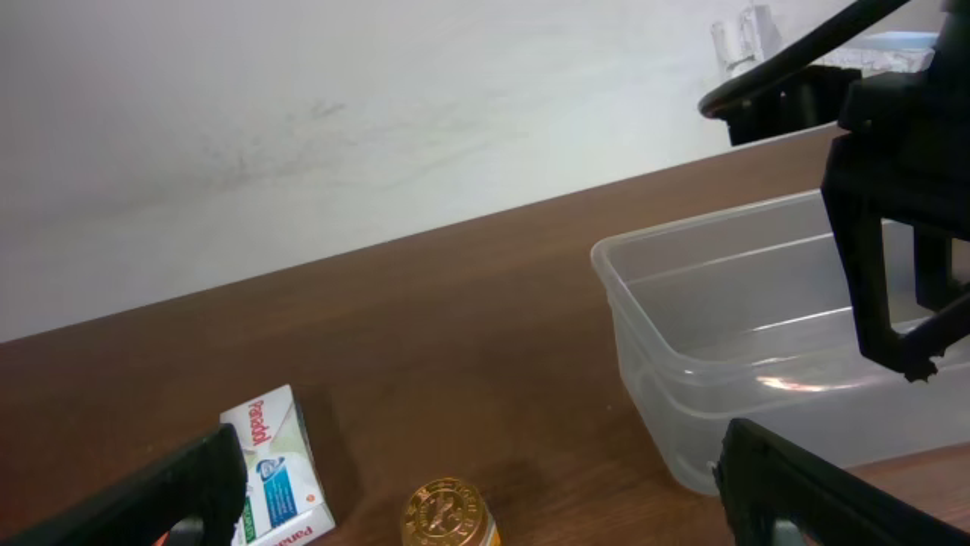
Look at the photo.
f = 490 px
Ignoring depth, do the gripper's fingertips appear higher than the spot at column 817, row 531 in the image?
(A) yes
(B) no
(A) yes
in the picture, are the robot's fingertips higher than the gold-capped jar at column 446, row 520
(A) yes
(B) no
(A) yes
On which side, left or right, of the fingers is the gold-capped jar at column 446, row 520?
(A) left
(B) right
(A) left
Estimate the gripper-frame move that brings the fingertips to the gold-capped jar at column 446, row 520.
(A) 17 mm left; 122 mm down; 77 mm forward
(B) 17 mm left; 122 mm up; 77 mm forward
(A) 17 mm left; 122 mm down; 77 mm forward
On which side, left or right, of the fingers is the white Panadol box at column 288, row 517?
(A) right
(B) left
(B) left
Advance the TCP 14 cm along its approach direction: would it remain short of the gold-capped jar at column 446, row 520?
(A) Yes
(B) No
(B) No
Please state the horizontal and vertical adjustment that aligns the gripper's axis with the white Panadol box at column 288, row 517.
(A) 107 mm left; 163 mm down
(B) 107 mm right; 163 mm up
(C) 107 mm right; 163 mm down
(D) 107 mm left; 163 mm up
(A) 107 mm left; 163 mm down
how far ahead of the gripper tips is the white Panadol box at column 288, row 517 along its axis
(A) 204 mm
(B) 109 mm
(B) 109 mm
